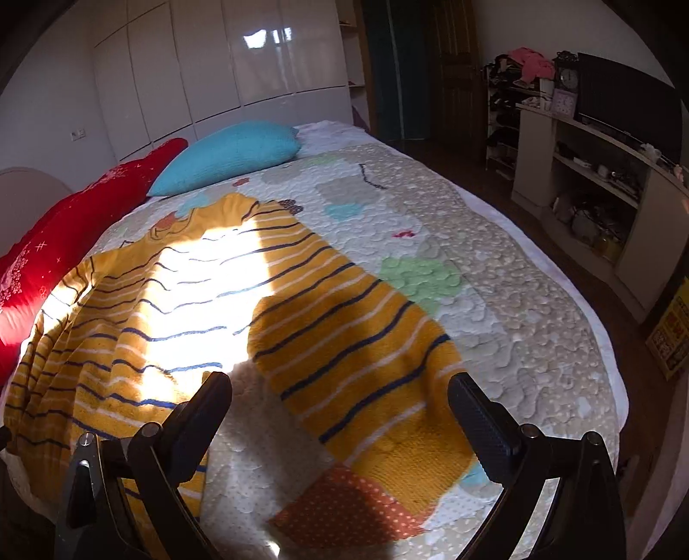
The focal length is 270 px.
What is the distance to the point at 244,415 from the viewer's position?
16.9 cm

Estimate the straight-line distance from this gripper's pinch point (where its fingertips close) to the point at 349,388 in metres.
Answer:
0.044

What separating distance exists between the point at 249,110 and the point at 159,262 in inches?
77.77

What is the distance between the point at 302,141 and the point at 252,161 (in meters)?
0.362

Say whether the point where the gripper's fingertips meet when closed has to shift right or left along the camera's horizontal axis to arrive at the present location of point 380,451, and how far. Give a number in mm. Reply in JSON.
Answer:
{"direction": "right", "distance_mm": 23}

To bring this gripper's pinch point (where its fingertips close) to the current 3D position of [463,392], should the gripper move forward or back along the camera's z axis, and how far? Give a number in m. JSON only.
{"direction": "back", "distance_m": 0.040}

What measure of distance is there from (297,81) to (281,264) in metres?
2.068

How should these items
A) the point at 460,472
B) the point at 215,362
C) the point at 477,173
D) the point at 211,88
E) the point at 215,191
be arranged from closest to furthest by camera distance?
the point at 460,472 → the point at 215,362 → the point at 215,191 → the point at 211,88 → the point at 477,173

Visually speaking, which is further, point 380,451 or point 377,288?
point 377,288

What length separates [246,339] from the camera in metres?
0.217

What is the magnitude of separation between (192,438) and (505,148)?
7.929 feet

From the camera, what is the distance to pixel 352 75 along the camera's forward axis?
1970 mm

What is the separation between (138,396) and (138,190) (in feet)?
2.977

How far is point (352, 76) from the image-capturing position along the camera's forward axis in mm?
1975

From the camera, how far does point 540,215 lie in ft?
3.954

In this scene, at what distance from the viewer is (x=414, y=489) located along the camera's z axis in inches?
4.56

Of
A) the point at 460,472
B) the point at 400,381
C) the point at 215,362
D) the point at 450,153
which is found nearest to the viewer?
the point at 460,472

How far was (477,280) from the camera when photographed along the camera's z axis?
0.233m

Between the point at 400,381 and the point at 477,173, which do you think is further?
the point at 477,173

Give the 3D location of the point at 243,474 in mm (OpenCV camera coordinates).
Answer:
(-64, 119, 139)

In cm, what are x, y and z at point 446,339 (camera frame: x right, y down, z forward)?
(6.9, 2.8, 16.0)

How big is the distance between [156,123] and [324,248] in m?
2.362

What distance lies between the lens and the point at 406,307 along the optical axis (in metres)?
0.194

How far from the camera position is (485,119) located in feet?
5.521

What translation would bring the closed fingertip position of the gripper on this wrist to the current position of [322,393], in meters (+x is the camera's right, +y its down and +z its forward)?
(-0.013, 0.028, 0.040)

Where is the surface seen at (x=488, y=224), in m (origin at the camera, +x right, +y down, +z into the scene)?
(0.194, -0.094, 0.297)

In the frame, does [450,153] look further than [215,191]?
Yes
